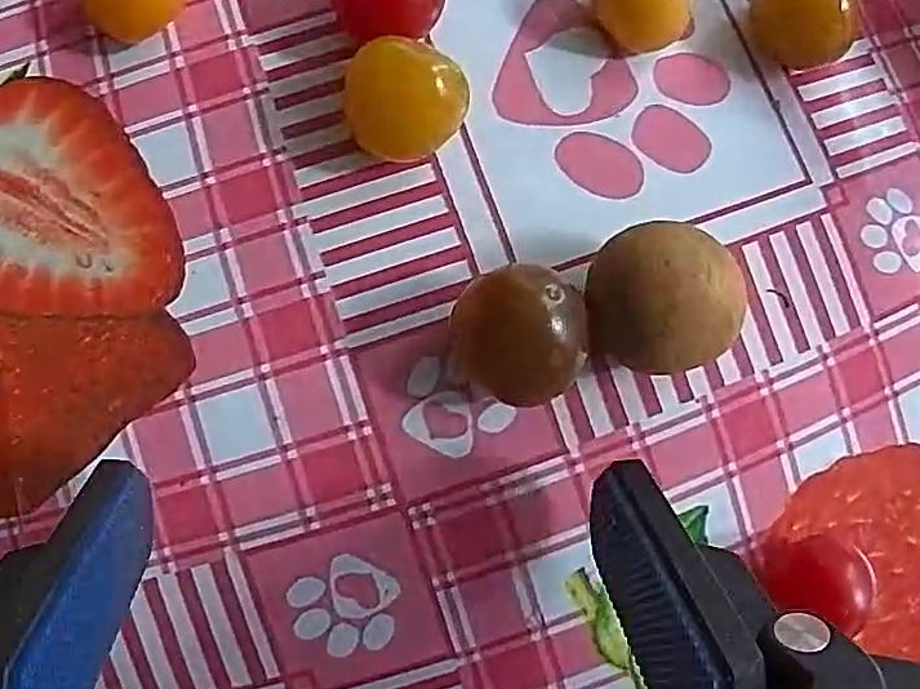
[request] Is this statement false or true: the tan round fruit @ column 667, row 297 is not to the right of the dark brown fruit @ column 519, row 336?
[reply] false
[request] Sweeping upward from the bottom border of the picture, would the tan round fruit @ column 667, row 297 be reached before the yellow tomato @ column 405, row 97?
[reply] yes
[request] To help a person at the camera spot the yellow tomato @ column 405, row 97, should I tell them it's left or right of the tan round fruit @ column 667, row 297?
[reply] left
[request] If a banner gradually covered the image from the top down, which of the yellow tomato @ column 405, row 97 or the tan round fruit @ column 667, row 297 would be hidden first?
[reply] the yellow tomato
